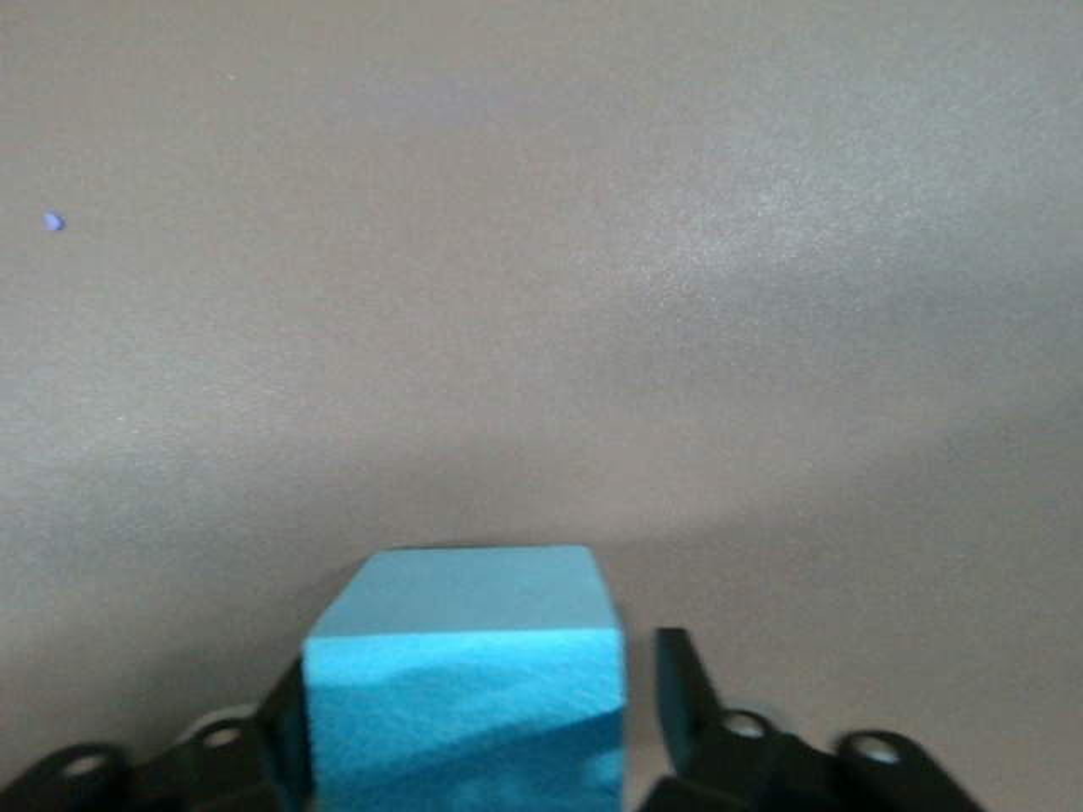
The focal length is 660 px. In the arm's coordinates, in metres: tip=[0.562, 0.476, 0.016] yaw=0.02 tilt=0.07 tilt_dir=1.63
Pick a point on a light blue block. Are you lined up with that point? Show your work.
Light blue block: at (464, 669)
Going straight down, the gripper lands at: (502, 646)
Error right in the image: about -0.005 m
Error up in the image: about 0.013 m, after correcting for the viewing angle (in raw pixels, the point is below the landing spot)
Image right, in the arm's axes = (cos(yaw), sin(yaw)) = (cos(0.02), sin(0.02)) = (1.000, 0.020)
Image up, in the arm's axes = (-sin(yaw), cos(yaw)) = (-0.020, 1.000)
Move = error right * image right + error up * image up = -0.005 * (1.000, 0.020) + 0.013 * (-0.020, 1.000) = (-0.005, 0.013) m
New position = tip + move = (0.562, 0.476) + (-0.005, 0.013) = (0.557, 0.489) m
Length of the move = sqrt((-0.005)^2 + 0.013^2) = 0.014 m
Lined up (within 0.02 m)? 0.014 < 0.02, so yes
